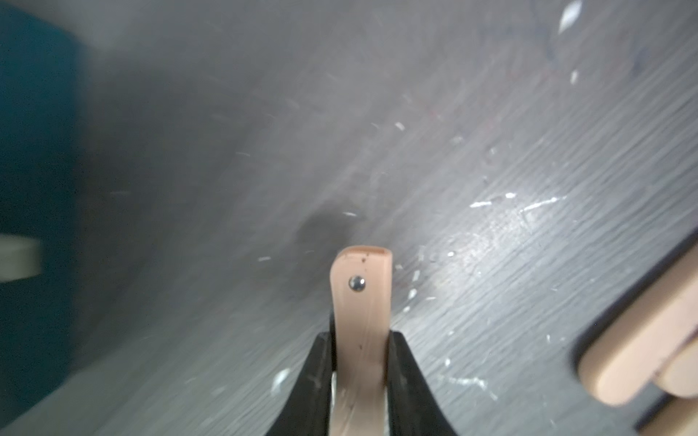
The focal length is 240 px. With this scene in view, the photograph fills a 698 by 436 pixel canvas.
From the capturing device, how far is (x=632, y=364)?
0.11 meters

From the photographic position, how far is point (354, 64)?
11.0cm

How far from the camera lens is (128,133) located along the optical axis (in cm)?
12.3

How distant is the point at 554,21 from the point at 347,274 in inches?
5.07

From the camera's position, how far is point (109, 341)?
140 millimetres

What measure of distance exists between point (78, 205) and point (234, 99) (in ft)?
0.34

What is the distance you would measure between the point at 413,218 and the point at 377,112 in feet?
0.16

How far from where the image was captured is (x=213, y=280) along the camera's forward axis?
129 mm

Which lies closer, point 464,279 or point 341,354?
point 341,354

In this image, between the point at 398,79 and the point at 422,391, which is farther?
the point at 398,79

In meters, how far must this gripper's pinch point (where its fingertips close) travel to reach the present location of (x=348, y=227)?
0.05

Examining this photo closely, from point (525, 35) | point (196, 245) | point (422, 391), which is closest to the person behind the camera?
point (422, 391)

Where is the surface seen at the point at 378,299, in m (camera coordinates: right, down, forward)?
(0.008, 0.028, 0.081)

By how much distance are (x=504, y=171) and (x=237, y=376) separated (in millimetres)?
170

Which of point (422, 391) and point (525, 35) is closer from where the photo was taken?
point (422, 391)

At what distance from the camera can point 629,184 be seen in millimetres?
107

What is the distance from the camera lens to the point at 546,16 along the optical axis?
10.1 centimetres

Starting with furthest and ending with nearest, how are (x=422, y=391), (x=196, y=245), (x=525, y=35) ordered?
(x=196, y=245) > (x=525, y=35) > (x=422, y=391)

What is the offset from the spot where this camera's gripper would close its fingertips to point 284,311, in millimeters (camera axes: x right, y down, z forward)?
(-37, -1, 33)

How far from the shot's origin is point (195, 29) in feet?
0.37

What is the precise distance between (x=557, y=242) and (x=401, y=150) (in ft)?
0.27

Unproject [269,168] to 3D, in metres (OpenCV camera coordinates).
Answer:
(-0.041, -0.019, 0.119)

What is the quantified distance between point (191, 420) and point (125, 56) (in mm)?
186

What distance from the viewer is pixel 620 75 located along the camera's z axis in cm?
10.2

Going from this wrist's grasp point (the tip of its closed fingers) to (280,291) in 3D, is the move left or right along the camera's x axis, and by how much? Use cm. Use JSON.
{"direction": "left", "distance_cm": 3.9}

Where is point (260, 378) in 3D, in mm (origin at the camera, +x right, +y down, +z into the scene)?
(-52, 87, 135)

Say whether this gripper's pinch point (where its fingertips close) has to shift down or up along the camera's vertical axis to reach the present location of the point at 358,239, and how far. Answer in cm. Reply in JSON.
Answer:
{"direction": "up", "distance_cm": 3.7}
